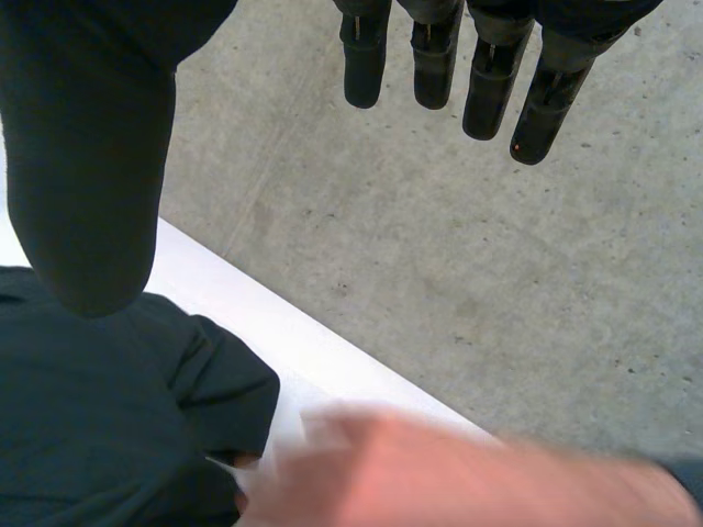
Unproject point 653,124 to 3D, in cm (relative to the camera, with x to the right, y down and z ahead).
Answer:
(41.1, -18.2, 57.7)

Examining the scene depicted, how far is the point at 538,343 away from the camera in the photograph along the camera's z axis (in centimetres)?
66.6

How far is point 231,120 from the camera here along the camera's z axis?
717 millimetres

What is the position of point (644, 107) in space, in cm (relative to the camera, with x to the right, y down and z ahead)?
(39.8, -20.6, 57.5)

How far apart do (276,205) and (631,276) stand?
1.802ft

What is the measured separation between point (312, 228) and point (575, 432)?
529 mm

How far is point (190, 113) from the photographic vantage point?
0.73 metres

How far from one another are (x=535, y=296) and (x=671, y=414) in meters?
0.26

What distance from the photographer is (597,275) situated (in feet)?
2.06

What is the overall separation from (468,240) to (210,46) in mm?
521

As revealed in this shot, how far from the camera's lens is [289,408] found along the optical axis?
1.807ft

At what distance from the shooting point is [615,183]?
0.60m

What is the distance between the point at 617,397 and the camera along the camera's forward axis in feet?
2.14

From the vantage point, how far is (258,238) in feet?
2.44

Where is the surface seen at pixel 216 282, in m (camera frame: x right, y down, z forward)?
(-0.205, 0.036, 0.681)

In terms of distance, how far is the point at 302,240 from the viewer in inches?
28.59

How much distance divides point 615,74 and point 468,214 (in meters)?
0.27

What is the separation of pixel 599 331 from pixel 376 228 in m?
0.37
